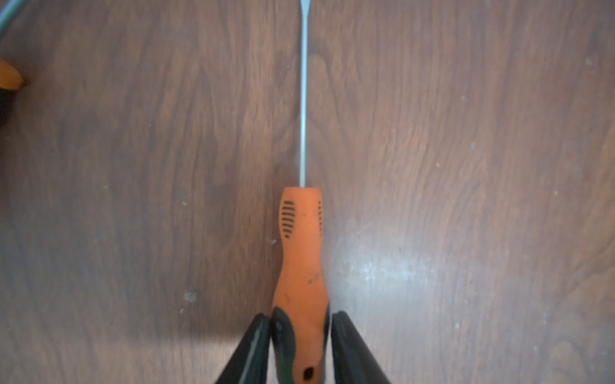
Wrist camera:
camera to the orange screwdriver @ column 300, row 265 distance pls Approximately 8.2 centimetres
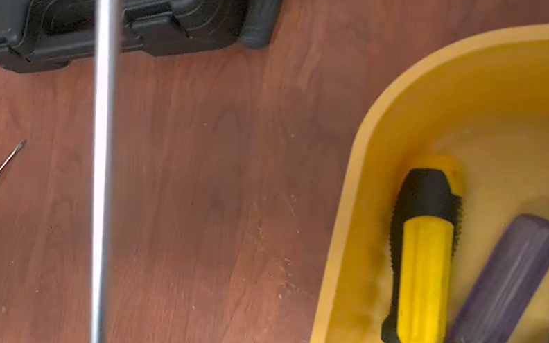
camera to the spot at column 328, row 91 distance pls Approximately 31.1 centimetres
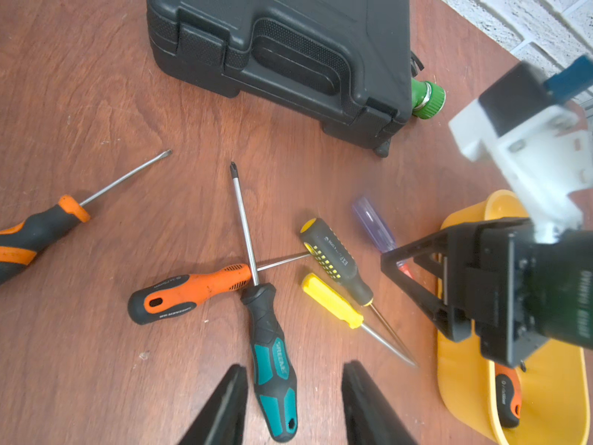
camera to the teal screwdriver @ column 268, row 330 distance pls Approximately 18.8 centimetres
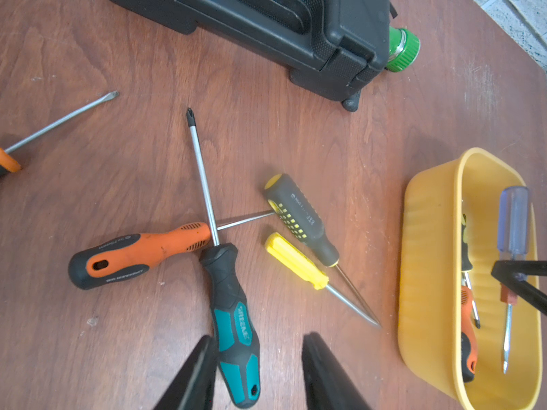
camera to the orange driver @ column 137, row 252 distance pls Approximately 13.7 centimetres
